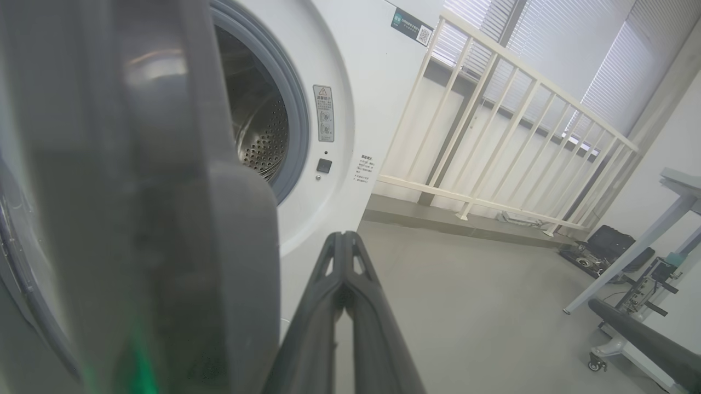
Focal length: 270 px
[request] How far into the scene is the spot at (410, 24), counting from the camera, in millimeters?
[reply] 369 millimeters, roughly.
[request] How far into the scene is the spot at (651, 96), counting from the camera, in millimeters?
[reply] 1935 millimeters, roughly.
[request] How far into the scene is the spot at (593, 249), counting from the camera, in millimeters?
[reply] 2077 millimeters, roughly.
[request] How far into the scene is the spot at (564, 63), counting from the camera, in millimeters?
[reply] 1596 millimeters, roughly.
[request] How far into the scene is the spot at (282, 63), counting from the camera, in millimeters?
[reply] 354 millimeters, roughly.
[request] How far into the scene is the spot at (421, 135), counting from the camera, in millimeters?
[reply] 1545 millimeters, roughly.
